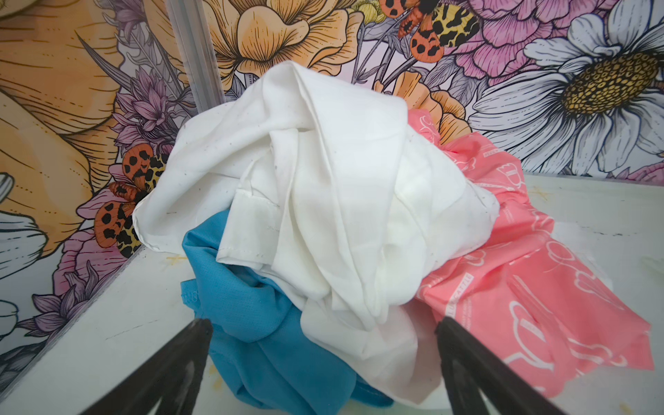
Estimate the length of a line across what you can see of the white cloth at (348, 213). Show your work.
Actual size ~ 13.7 cm
Edge pixels: (293, 302), (406, 120)
Apparent size = sqrt((406 - 293)**2 + (302 - 120)**2) = 214 px
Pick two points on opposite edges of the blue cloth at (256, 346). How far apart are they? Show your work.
Actual size ~ 7.5 cm
Edge pixels: (222, 376), (299, 310)
Apparent size = sqrt((299 - 222)**2 + (376 - 310)**2) = 101 px
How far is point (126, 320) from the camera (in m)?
0.213
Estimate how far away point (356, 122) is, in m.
0.128
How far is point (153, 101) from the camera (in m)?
0.337
